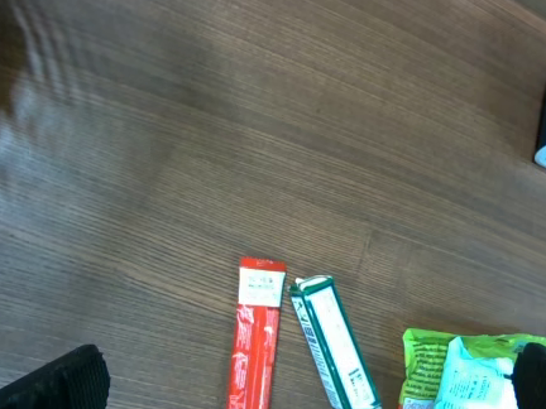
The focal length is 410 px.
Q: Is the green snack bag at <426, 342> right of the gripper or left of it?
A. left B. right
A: B
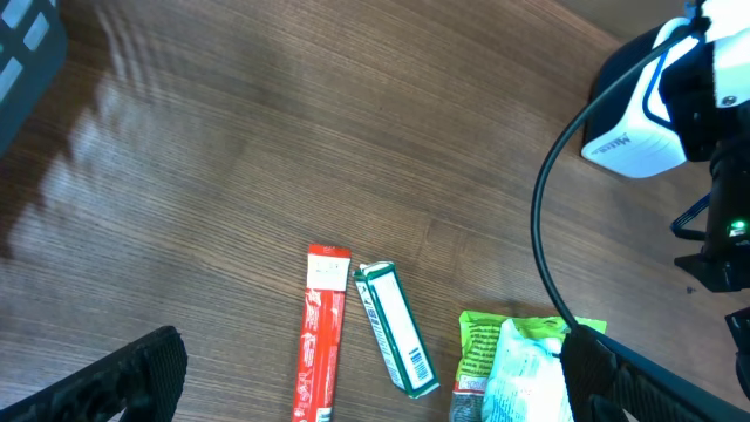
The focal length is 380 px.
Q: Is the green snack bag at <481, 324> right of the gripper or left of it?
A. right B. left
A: A
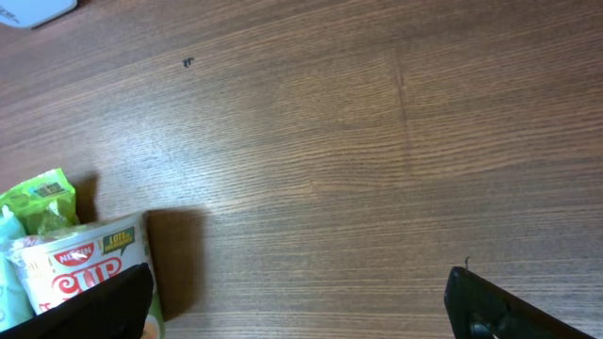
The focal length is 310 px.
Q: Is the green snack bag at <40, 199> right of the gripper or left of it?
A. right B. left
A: B
